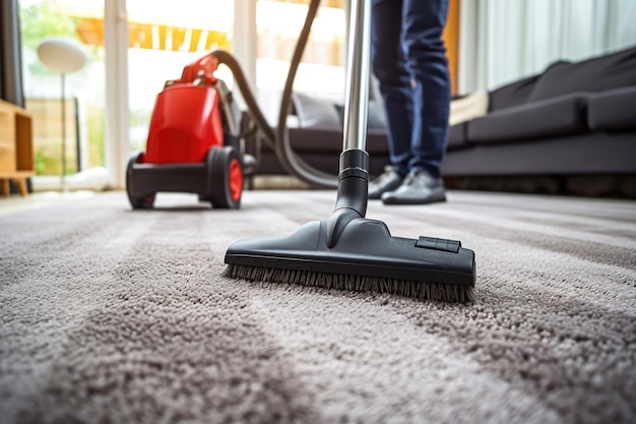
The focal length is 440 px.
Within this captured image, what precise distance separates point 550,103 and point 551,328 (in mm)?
2134

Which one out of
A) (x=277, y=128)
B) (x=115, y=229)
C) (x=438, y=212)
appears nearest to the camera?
(x=115, y=229)

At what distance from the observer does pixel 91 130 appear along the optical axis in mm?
3865

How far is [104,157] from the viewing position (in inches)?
154

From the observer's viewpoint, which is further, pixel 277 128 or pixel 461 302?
pixel 277 128

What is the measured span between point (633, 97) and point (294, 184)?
7.52ft

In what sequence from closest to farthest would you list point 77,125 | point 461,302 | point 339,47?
point 461,302
point 77,125
point 339,47

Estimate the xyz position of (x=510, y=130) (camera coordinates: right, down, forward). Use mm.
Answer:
(1023, -432, 2342)

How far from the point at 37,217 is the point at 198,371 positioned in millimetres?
1139

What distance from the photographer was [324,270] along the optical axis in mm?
396

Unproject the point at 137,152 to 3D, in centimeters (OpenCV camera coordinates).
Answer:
(-55, -18, 134)

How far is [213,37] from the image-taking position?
299 centimetres

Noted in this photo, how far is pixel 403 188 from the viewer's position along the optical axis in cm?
148

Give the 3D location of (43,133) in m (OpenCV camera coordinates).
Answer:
(-2.25, -0.64, 3.60)

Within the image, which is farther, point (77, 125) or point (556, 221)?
point (77, 125)

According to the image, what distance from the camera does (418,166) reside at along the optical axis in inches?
59.7

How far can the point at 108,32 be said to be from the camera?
3600 mm

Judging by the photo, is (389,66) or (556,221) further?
(389,66)

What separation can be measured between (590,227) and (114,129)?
12.4 ft

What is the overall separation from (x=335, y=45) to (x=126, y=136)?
221cm

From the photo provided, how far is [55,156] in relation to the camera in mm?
3662

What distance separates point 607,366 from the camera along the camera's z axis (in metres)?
0.24

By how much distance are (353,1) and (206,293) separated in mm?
462
